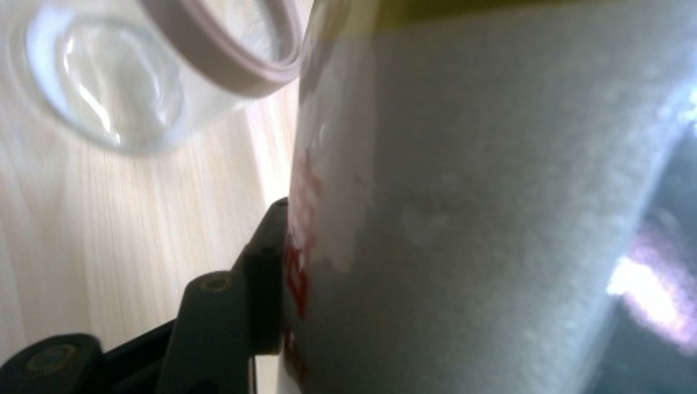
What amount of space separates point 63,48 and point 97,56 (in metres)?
0.015

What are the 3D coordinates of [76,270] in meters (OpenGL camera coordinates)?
(-0.113, -0.030, -0.147)

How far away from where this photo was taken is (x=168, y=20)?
117 mm

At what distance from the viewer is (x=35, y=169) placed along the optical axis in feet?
0.473

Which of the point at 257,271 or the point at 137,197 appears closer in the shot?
the point at 257,271

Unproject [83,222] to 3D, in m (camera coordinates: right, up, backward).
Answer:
(-0.115, -0.011, -0.154)

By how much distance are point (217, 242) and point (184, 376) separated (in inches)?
6.49

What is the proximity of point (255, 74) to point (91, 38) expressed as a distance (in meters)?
0.108

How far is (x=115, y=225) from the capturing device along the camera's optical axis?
6.49 inches

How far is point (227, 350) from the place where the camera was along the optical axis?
60 mm

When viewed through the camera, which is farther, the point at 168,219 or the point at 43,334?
the point at 168,219

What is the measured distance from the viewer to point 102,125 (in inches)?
6.75

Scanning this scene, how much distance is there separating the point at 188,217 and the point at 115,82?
7.9 cm

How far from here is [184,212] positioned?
0.198 meters

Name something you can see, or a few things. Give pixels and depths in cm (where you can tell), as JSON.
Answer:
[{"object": "jar", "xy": [106, 74], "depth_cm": 18.0}, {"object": "pouch", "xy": [493, 204]}]

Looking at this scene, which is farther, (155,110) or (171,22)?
(155,110)

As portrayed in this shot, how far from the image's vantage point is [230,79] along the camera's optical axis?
5.33 inches

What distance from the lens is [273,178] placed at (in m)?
0.271
